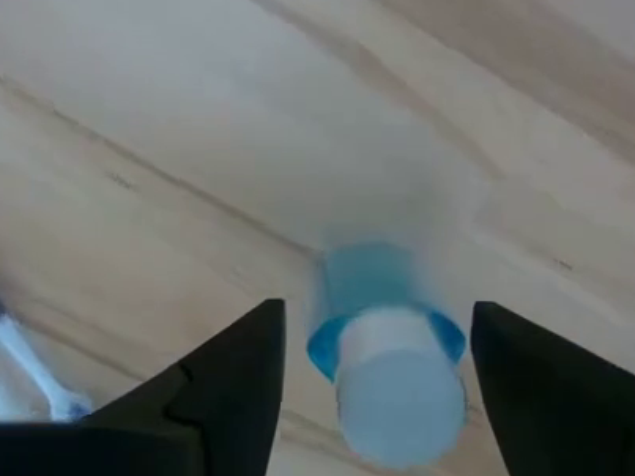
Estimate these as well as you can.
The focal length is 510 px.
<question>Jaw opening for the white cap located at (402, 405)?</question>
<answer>Approximately 21 millimeters.</answer>
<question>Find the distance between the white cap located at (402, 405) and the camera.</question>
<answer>Close to 88 millimeters.</answer>
